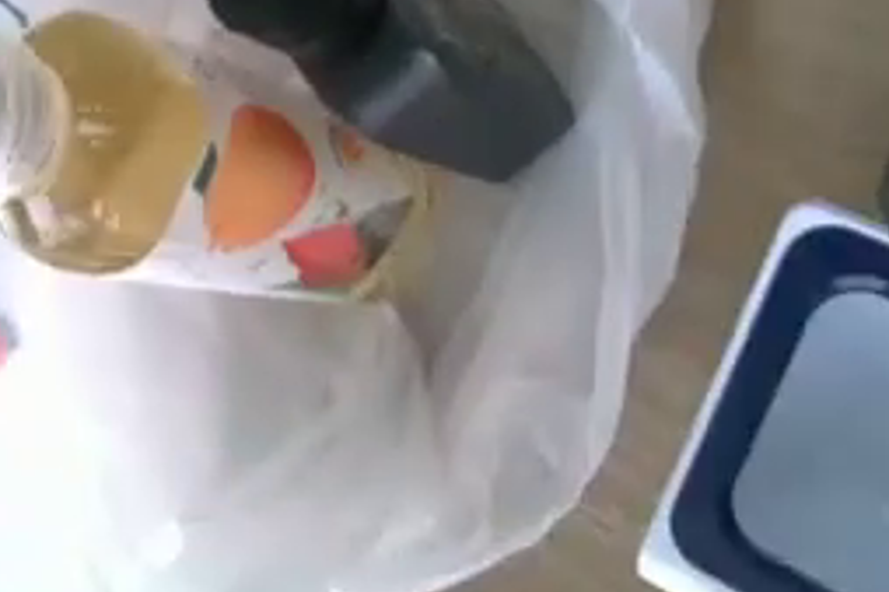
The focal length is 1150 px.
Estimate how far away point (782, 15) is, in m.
0.318
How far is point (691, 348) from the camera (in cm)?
32.0
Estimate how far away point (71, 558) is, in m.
0.353
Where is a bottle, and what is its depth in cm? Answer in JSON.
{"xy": [159, 180], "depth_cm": 28.9}
